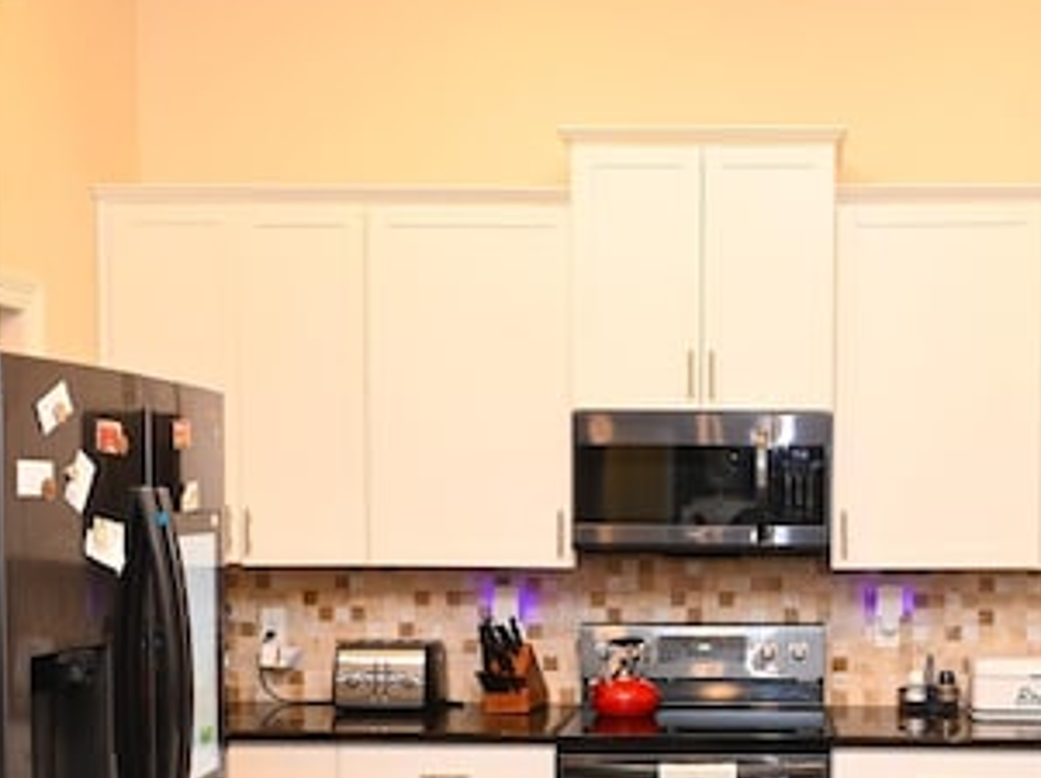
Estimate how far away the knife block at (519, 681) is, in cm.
426.6
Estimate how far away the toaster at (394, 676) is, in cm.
424.2
